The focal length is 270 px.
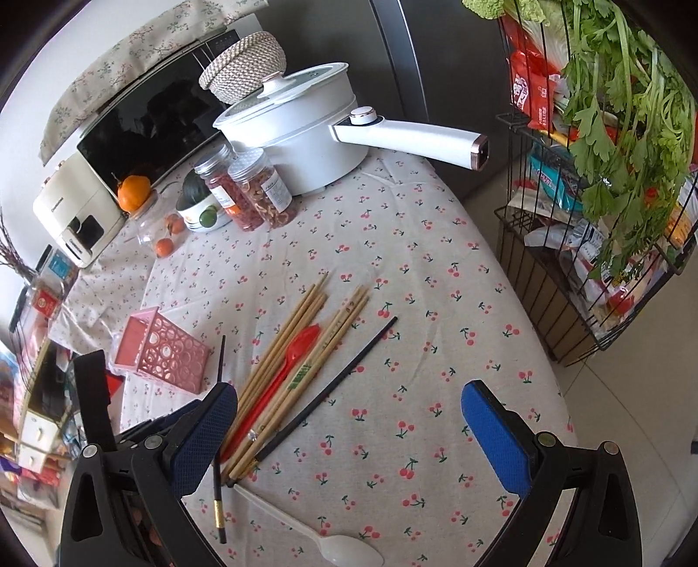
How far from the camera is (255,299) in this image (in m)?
0.335

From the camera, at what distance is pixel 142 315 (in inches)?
9.88

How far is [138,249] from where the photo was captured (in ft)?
1.825

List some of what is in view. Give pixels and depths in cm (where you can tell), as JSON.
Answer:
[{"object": "white electric pot", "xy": [297, 131], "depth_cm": 30.3}, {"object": "white bowl", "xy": [205, 214], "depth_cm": 36.9}, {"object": "black wire rack", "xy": [580, 244]}]

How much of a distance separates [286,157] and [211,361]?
0.296 m

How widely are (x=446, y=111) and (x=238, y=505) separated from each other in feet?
2.443

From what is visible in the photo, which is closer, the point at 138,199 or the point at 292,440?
the point at 292,440

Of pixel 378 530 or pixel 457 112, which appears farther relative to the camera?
pixel 457 112

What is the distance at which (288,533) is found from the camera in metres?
0.177

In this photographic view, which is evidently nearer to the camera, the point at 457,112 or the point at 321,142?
the point at 321,142

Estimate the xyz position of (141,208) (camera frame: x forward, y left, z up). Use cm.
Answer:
(38.9, 41.8, 19.7)

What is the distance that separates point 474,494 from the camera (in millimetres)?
155

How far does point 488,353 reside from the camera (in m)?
0.212

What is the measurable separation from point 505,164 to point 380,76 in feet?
1.796

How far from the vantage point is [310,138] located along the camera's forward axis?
31.7 cm

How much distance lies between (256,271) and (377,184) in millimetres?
220

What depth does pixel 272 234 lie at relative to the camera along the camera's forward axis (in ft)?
1.284

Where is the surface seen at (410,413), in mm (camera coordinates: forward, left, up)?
(211, -50, -90)
